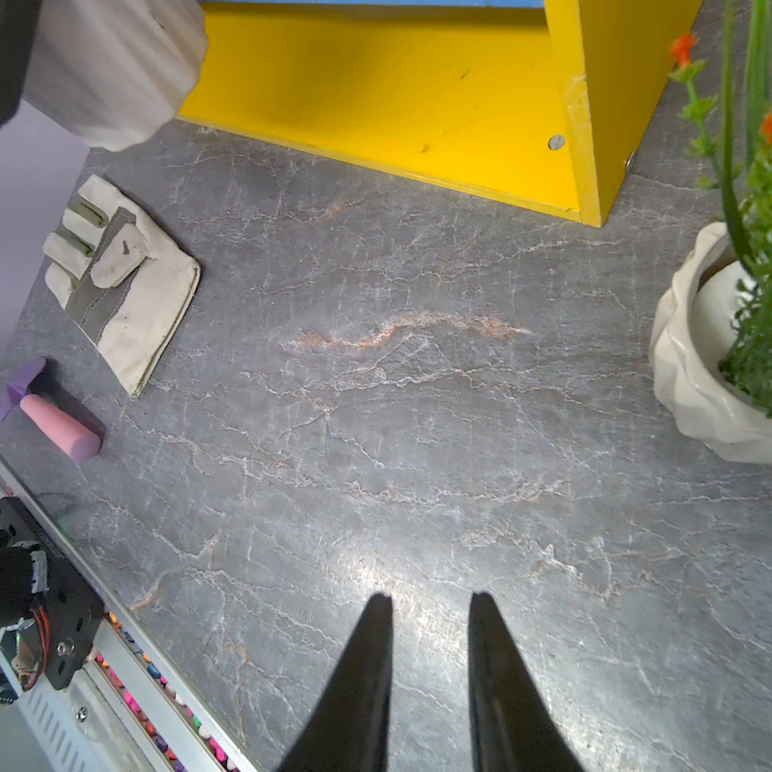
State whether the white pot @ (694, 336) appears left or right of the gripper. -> right
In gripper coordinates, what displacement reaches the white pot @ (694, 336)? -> right 9.9 centimetres, up 2.8 centimetres and forward 8.9 centimetres
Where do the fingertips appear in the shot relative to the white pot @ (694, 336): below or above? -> below
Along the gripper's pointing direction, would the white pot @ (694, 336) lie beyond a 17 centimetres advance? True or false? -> false
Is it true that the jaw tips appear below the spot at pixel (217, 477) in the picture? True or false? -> true
